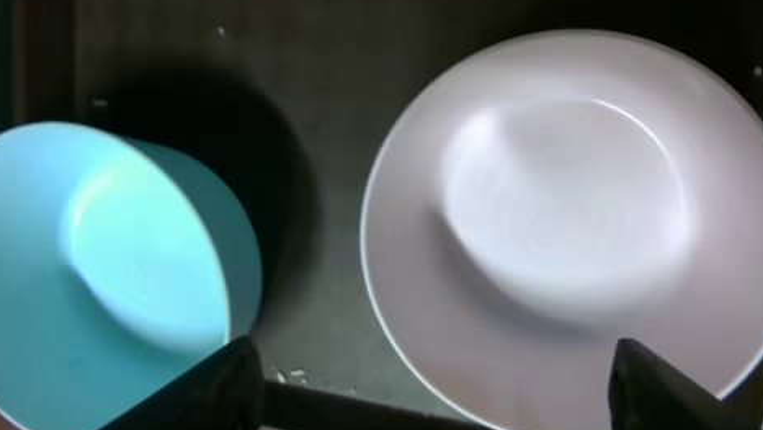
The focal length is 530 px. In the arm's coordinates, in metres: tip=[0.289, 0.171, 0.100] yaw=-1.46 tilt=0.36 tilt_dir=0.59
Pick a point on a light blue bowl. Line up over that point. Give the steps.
Light blue bowl: pixel (95, 255)
Where the gripper would land: (478, 254)
Offset right in the picture ≈ -0.167 m
Offset up in the picture ≈ -0.010 m
Picture right, in the arm's axes = (cos(yaw), sin(yaw)) = (cos(-1.46), sin(-1.46)) = (0.111, -0.994)
Picture up, in the arm's axes = (-sin(yaw), cos(yaw)) = (0.994, 0.111)
Move = offset right · picture right + offset up · picture up = -0.167 · (0.111, -0.994) + (-0.010) · (0.994, 0.111) = (-0.028, 0.165) m
Target = tip + move = (0.289, 0.171) + (-0.028, 0.165) = (0.261, 0.336) m
Length of the move = √((-0.028)² + 0.165²) = 0.167 m
Lined up before moving (within 0.02 m)? 0.167 ≥ 0.02, so no
